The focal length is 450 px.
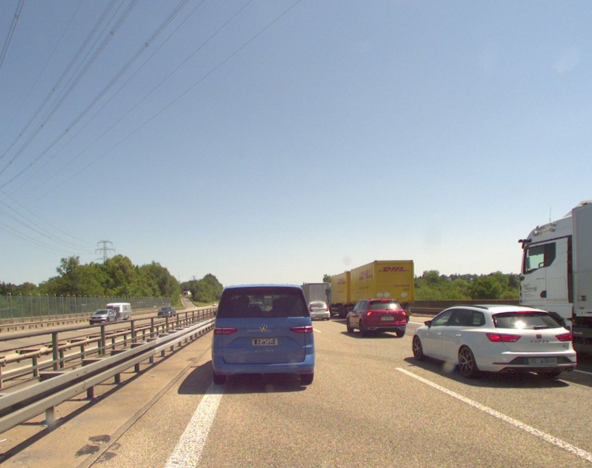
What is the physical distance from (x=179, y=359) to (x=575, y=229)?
1000 centimetres

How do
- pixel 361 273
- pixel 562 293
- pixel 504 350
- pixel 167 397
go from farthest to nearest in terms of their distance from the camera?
pixel 361 273
pixel 562 293
pixel 504 350
pixel 167 397

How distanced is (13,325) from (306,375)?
41.0 metres

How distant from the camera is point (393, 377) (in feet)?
28.6

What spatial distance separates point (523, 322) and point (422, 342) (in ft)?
9.79

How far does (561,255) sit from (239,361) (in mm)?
8656

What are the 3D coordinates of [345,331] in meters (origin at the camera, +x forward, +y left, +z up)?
(21.58, -2.32, -4.76)

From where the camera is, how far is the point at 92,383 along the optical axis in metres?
5.43

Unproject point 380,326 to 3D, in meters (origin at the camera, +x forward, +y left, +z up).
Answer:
(18.29, -3.36, -3.80)

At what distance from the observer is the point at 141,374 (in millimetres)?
8515

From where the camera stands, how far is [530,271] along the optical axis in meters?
12.8

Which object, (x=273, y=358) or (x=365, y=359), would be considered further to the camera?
(x=365, y=359)

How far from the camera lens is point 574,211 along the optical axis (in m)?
11.2

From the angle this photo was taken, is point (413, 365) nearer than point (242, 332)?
No

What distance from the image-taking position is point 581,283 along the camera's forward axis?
10.8 m

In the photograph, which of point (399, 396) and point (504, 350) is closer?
point (399, 396)

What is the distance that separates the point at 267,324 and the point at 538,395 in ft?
14.5

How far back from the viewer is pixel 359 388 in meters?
7.52

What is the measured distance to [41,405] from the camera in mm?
4040

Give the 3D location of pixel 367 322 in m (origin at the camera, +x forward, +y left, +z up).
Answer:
(18.51, -2.87, -3.68)

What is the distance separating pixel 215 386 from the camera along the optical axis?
7.67 meters

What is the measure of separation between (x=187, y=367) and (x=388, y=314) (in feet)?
35.2

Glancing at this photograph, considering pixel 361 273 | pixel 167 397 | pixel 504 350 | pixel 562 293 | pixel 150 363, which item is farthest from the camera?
pixel 361 273
